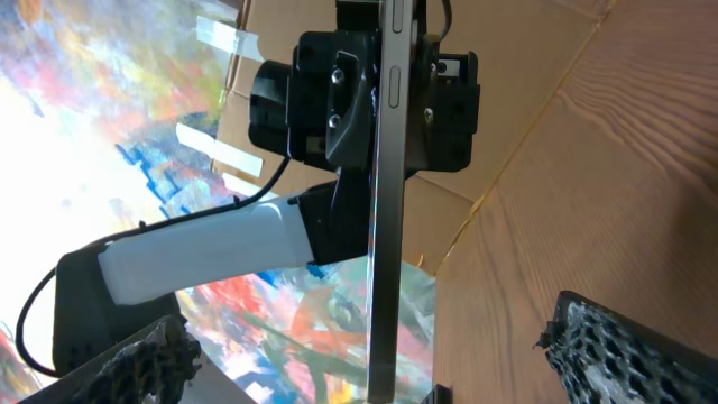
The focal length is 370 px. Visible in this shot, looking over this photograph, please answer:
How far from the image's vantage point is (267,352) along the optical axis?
113.8 centimetres

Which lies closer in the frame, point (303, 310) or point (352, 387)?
point (303, 310)

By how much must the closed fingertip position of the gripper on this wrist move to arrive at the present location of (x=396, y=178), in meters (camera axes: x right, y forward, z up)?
(0.012, 0.007, 0.041)

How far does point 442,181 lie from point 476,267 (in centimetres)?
20.3

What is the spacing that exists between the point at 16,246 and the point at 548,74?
157.9 cm

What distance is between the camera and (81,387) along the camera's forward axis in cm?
6.1

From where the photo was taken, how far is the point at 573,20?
0.586 meters

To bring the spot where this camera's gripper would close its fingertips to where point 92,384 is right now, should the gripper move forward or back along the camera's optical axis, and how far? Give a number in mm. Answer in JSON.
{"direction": "back", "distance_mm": 32}

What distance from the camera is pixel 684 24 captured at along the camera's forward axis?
37.4cm

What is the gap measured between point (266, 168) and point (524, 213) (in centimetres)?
55.8

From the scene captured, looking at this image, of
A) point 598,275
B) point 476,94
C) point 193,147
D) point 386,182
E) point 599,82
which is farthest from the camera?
point 193,147

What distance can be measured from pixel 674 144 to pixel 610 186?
7.0cm

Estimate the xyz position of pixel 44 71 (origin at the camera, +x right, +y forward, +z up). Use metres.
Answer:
(-0.768, 0.890, 0.318)

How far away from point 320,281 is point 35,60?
891 millimetres

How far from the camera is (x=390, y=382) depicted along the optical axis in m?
0.108

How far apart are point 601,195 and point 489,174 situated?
0.349m

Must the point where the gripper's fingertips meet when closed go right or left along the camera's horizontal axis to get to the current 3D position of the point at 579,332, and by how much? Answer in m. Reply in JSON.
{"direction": "right", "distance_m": 0.051}

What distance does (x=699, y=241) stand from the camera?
0.253 m

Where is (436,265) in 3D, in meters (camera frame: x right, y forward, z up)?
(0.189, 0.846, -0.152)

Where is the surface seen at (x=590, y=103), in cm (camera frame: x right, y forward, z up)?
(32.1, 49.3, 13.1)

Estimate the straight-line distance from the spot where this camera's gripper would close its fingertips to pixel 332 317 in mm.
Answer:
965

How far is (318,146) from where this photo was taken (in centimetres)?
19.9

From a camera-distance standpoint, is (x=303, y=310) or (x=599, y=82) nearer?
(x=599, y=82)

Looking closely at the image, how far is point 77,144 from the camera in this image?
0.959 meters

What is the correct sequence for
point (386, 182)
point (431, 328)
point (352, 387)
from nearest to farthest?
point (386, 182) → point (431, 328) → point (352, 387)

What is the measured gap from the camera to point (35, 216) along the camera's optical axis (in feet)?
3.595
